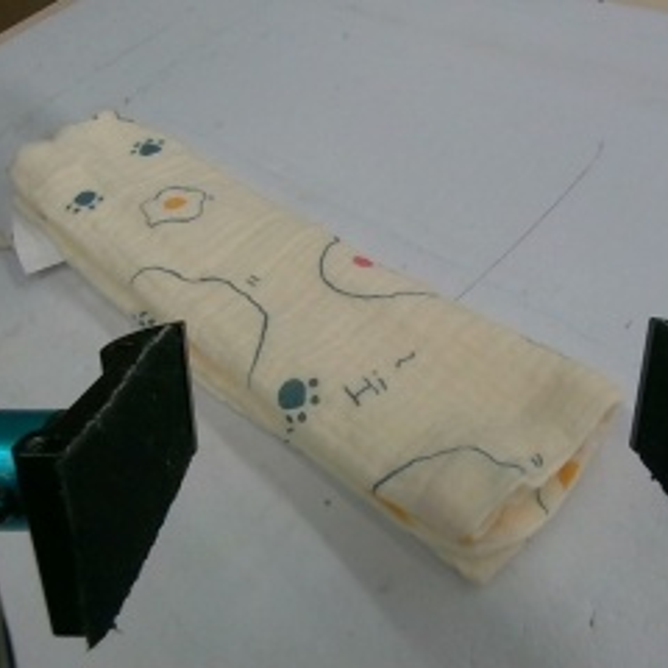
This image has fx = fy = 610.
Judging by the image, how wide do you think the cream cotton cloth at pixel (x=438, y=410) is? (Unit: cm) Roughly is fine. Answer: The real-world width of the cream cotton cloth at pixel (x=438, y=410) is close to 7 centimetres.
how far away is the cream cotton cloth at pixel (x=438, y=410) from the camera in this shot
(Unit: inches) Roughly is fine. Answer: From where the picture was taken, the cream cotton cloth at pixel (x=438, y=410) is about 7 inches away.
